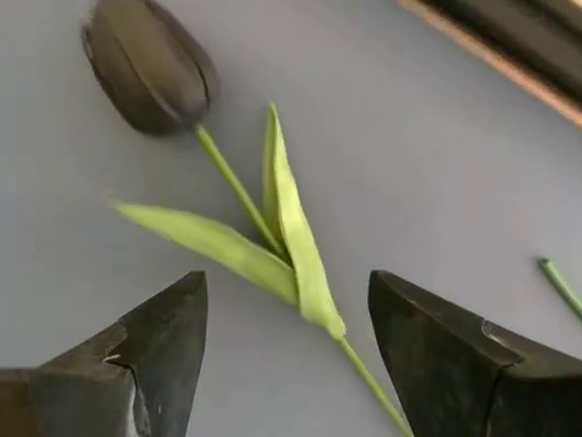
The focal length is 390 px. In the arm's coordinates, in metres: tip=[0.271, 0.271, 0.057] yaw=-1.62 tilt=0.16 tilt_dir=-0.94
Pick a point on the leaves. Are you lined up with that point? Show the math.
Leaves: at (279, 237)
Spot straight below the gripper: (263, 242)
Error right in the picture ≈ 0.007 m
Error up in the picture ≈ 0.001 m
Picture right, in the arm's axes = (cos(yaw), sin(yaw)) = (cos(-1.62), sin(-1.62)) = (-0.049, -0.999)
Picture up, in the arm's axes = (-sin(yaw), cos(yaw)) = (0.999, -0.049)
Move = error right * picture right + error up * picture up = 0.007 * (-0.049, -0.999) + 0.001 * (0.999, -0.049) = (0.001, -0.007) m
Goal = tip + move = (0.271, 0.271) + (0.001, -0.007) = (0.272, 0.264) m
Length of the move = sqrt(0.001^2 + (-0.007)^2) = 0.007 m
Lined up (within 0.02 m)? 0.007 < 0.02, so yes
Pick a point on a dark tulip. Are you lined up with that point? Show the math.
Dark tulip: at (149, 78)
Spot straight below the gripper: (263, 242)
Error right in the picture ≈ -0.038 m
Error up in the picture ≈ 0.058 m
Picture right, in the arm's axes = (cos(yaw), sin(yaw)) = (cos(-1.62), sin(-1.62)) = (-0.049, -0.999)
Picture up, in the arm's axes = (-sin(yaw), cos(yaw)) = (0.999, -0.049)
Move = error right * picture right + error up * picture up = -0.038 * (-0.049, -0.999) + 0.058 * (0.999, -0.049) = (0.060, 0.035) m
Goal = tip + move = (0.271, 0.271) + (0.060, 0.035) = (0.331, 0.306) m
Length of the move = sqrt(0.060^2 + 0.035^2) = 0.069 m
Lined up (within 0.02 m)? 0.069 >= 0.02, so no
